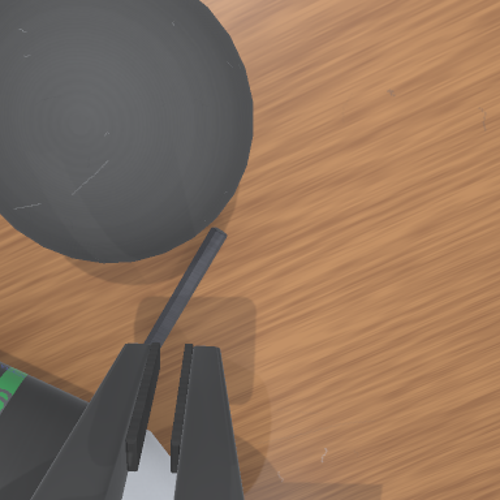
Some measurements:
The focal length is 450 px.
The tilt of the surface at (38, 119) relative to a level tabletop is 10 degrees.
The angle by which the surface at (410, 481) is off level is 0 degrees.
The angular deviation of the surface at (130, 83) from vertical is 67 degrees.
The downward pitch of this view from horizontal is 73 degrees.
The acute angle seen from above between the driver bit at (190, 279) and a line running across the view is 59 degrees.
